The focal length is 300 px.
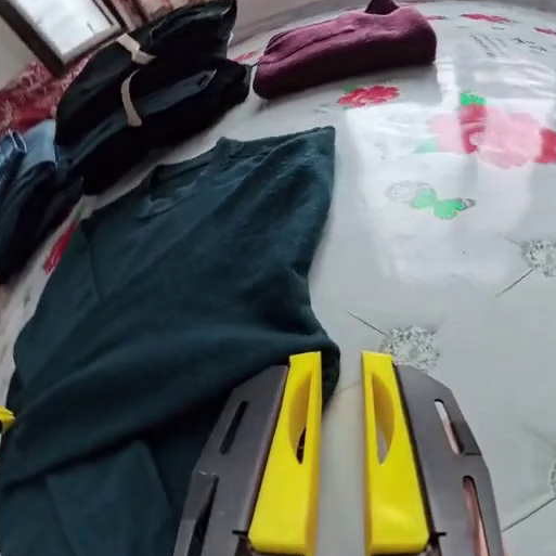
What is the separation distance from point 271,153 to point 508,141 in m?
0.231

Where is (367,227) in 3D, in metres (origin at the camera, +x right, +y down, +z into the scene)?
(0.066, -0.040, 0.227)

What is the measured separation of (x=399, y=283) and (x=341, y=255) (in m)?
0.049

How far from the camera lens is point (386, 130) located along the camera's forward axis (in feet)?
0.998

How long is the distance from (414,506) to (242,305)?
18.1cm

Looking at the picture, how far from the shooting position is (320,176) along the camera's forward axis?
0.862 feet

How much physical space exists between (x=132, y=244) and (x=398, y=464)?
387 millimetres

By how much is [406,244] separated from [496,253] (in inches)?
2.47

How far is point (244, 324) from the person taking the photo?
208 mm

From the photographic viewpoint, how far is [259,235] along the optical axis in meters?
0.252

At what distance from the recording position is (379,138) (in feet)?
0.980

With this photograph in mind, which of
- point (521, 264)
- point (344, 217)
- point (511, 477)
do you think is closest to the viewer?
point (511, 477)

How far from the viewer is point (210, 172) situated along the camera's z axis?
1.253 feet

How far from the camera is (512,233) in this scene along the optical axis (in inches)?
6.98

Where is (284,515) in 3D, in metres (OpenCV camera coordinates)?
(0.000, 0.050, 0.052)

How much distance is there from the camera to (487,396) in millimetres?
126

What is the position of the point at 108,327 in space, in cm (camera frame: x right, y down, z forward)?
(-16.5, 3.9, 27.4)

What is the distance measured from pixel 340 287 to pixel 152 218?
289 mm

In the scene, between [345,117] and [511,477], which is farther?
[345,117]

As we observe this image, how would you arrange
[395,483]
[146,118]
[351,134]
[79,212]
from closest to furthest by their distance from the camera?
[395,483] < [351,134] < [146,118] < [79,212]

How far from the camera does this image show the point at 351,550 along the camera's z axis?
10.8 centimetres

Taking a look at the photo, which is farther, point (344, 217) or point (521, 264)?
point (344, 217)

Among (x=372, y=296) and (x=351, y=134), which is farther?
(x=351, y=134)
